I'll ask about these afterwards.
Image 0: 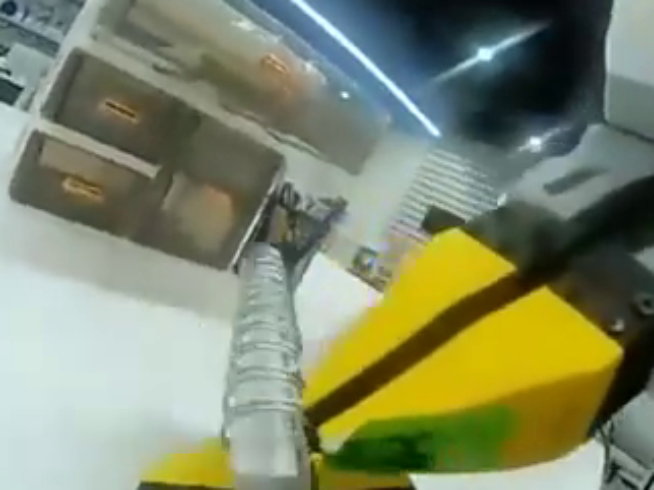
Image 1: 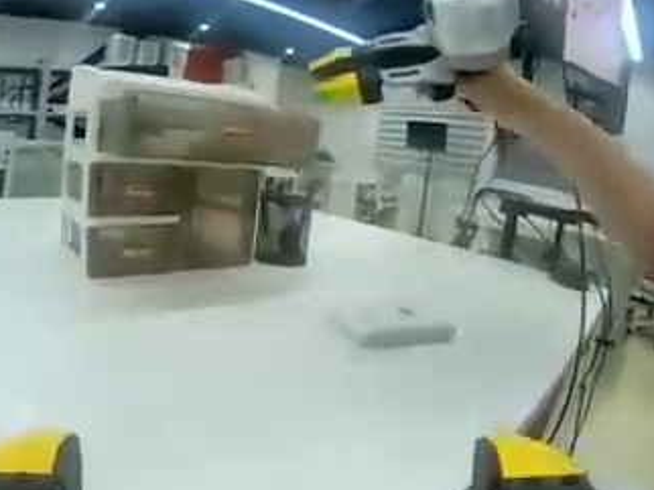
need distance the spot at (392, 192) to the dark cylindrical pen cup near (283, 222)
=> approximately 442.2 cm
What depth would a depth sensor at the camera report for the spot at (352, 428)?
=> approximately 25.4 cm
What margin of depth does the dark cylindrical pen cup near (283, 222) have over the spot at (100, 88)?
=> approximately 25.3 cm
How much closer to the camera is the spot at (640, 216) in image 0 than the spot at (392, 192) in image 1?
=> 486.7 cm
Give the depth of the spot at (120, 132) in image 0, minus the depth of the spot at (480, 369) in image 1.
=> -5.1 cm
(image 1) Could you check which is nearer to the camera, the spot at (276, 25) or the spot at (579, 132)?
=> the spot at (579, 132)
